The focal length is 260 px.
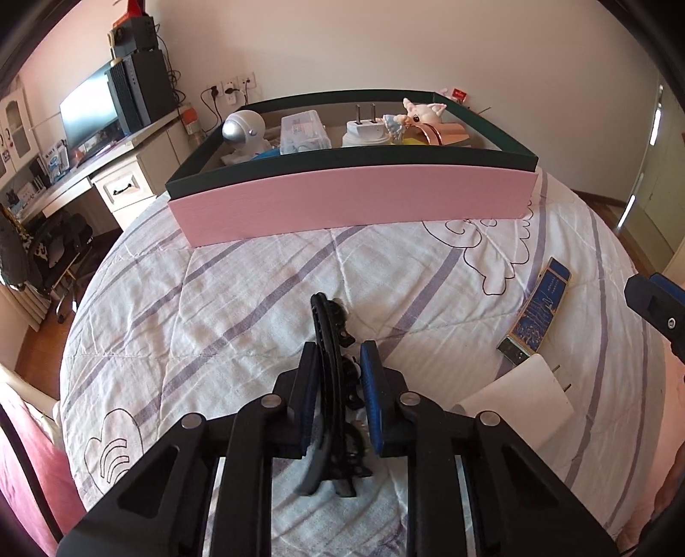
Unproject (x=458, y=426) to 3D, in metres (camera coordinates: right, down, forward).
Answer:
(0.039, 0.046, 0.069)

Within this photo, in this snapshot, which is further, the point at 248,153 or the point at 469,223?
the point at 248,153

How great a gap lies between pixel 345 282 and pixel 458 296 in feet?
0.22

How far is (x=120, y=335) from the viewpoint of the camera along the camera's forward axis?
134 mm

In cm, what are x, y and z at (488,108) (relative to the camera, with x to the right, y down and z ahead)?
(86.0, -98.6, 107.0)

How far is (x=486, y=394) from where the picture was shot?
0.09 m

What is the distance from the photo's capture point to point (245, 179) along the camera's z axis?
154 millimetres

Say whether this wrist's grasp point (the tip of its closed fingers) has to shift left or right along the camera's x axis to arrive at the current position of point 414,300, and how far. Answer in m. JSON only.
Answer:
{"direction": "right", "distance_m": 0.043}

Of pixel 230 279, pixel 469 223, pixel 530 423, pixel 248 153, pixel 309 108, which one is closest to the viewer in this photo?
pixel 530 423

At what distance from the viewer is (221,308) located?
5.71 inches

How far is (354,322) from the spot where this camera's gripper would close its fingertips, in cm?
1.7

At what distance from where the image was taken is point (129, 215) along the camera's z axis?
85.8 cm

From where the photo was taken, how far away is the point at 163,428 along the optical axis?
0.10m

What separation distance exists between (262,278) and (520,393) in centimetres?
15.1

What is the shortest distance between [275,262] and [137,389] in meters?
0.12

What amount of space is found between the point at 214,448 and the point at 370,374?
0.201 ft

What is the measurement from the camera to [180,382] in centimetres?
11.5

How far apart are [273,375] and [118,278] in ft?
0.57

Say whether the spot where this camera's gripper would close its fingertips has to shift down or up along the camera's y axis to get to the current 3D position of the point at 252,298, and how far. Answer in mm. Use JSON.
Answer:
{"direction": "up", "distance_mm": 25}

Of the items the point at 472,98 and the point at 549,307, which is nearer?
the point at 549,307

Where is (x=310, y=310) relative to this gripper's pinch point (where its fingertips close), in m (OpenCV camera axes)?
(-0.014, -0.020, 0.010)

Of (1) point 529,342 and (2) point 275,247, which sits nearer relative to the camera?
(1) point 529,342

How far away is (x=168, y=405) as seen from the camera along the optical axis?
10.6 centimetres

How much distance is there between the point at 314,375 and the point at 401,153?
0.14m

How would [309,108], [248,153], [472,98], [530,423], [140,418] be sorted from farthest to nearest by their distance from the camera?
[472,98], [309,108], [248,153], [140,418], [530,423]

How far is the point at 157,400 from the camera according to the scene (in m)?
0.11

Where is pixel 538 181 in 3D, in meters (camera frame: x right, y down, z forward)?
(0.231, -0.115, 0.220)
